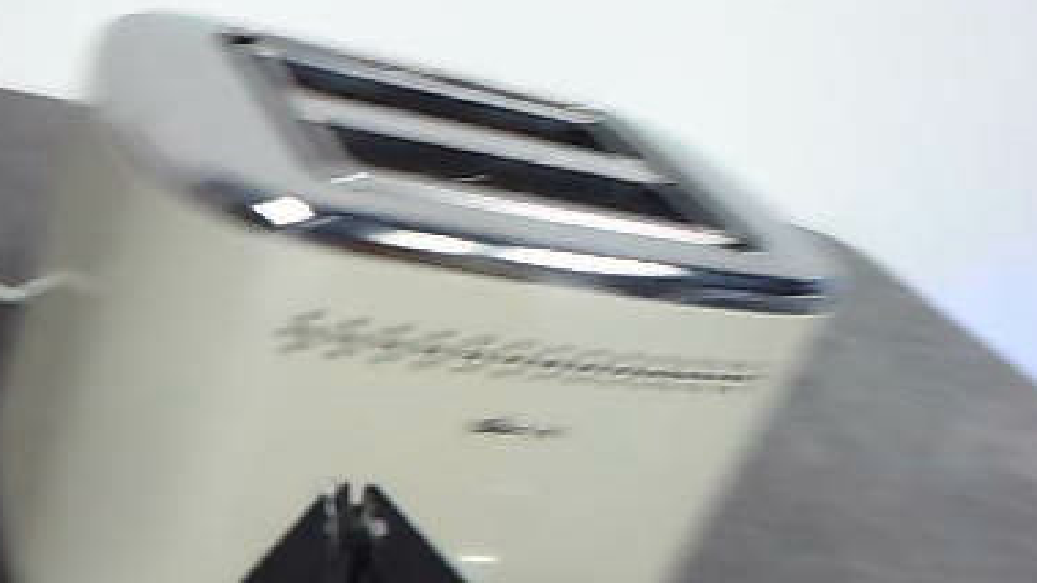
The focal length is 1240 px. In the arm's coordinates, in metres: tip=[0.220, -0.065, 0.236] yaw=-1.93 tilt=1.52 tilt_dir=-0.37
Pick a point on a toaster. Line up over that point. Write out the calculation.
Toaster: pixel (469, 296)
Spot straight below the gripper: below the image
Offset right in the image ≈ 0.048 m
Offset up in the image ≈ 0.194 m
Image right, in the arm's axes = (cos(yaw), sin(yaw)) = (cos(-1.93), sin(-1.93)) = (-0.352, -0.936)
Image up, in the arm's axes = (-sin(yaw), cos(yaw)) = (0.936, -0.352)
Move = offset right × image right + offset up × image up = 0.048 × (-0.352, -0.936) + 0.194 × (0.936, -0.352) = (0.165, -0.113) m
Goal = tip + move = (0.220, -0.065) + (0.165, -0.113) = (0.385, -0.178) m
Distance to move = √(0.165² + (-0.113)²) = 0.200 m
Lined up to begin with (within 0.02 m)? 0.200 ≥ 0.02, so no
